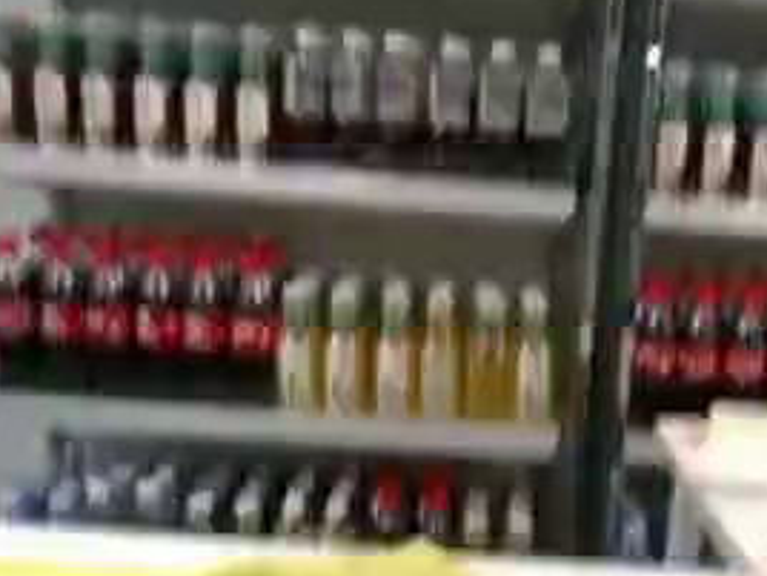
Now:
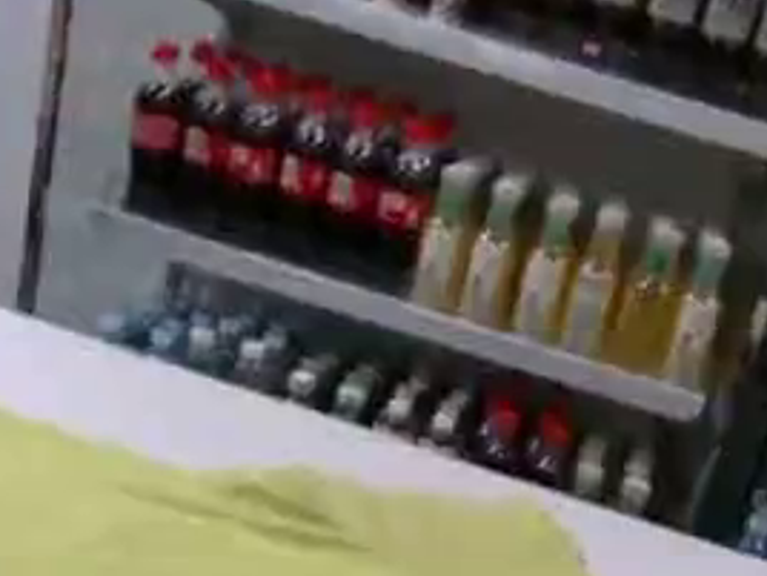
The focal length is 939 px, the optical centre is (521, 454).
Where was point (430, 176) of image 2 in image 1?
[273, 298]
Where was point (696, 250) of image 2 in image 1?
[520, 311]
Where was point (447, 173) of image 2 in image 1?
[288, 292]
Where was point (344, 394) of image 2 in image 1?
[241, 508]
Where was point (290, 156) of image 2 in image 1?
[142, 308]
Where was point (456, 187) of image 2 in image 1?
[298, 303]
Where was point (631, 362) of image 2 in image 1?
[488, 415]
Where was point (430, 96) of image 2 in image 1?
[258, 229]
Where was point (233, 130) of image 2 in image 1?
[84, 298]
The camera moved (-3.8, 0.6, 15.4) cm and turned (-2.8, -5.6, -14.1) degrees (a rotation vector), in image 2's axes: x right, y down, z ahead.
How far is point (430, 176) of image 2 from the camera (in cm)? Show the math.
In image 1: (273, 298)
Lens distortion: small
With the camera's turn undone = (273, 298) rotated by (2.8, 5.6, 14.1) degrees = (416, 210)
Shift in y = 210 - 176 = 34 px
Pixels from centre = 210 - 454 = -244 px
Depth = (focal length × move down - pixels from centre × move ahead) / shift = (939 × 0.6 - (-244) × 15.4) / 34 = (563.4 - (-3757.6)) / 34 = 4321 / 34 = 127.1 cm
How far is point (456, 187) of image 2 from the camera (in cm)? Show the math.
In image 1: (298, 303)
Lens distortion: small
With the camera's turn undone = (298, 303) rotated by (2.8, 5.6, 14.1) degrees = (439, 220)
Shift in y = 220 - 187 = 33 px
Pixels from centre = 220 - 454 = -234 px
Depth = (focal length × move down - pixels from centre × move ahead) / shift = (939 × 0.6 - (-234) × 15.4) / 33 = (563.4 - (-3603.6)) / 33 = 4167 / 33 = 126.3 cm
